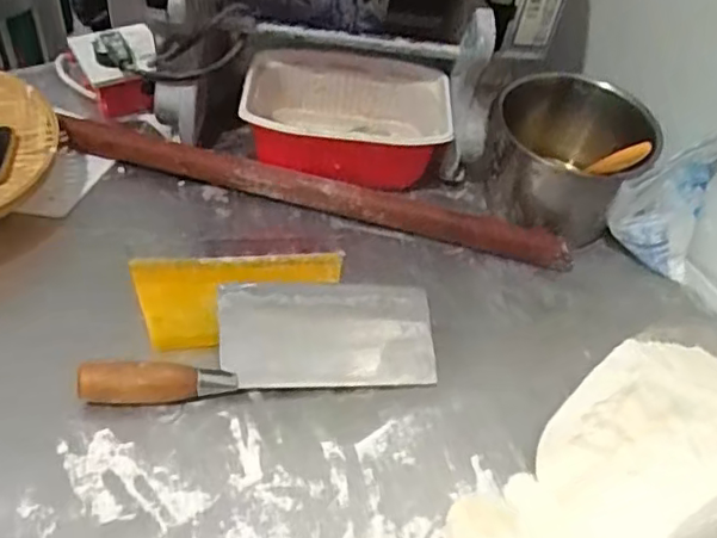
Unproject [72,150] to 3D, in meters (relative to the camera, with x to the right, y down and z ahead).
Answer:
(-0.291, -0.120, 0.710)

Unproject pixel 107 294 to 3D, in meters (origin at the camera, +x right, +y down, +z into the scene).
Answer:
(-0.224, 0.022, 0.626)

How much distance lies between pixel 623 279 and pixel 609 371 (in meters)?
0.184

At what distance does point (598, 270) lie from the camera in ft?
2.307

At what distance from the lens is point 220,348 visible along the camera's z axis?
57.9 centimetres

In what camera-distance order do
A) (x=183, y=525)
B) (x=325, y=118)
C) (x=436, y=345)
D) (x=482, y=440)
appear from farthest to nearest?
(x=325, y=118) → (x=436, y=345) → (x=482, y=440) → (x=183, y=525)

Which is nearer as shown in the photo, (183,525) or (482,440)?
(183,525)

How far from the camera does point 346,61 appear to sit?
2.447ft

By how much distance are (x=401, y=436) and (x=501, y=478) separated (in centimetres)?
8.2

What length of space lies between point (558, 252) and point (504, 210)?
0.073m

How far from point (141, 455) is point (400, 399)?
204 mm

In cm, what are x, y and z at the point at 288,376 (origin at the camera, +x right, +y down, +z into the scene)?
(-5.7, 8.7, 57.0)

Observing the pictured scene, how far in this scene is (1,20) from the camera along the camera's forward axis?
1.078m

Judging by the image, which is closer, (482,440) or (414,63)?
(482,440)

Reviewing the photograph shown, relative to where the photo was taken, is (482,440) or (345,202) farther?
(345,202)

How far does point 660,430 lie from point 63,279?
1.673ft

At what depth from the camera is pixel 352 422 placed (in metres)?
0.555

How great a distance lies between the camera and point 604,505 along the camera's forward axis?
516 millimetres

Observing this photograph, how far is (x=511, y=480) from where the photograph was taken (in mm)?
541

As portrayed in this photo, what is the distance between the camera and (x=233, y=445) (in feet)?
1.755

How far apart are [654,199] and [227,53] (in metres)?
0.434

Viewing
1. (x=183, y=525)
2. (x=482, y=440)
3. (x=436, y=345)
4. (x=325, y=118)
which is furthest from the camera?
(x=325, y=118)

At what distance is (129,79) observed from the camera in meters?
0.730
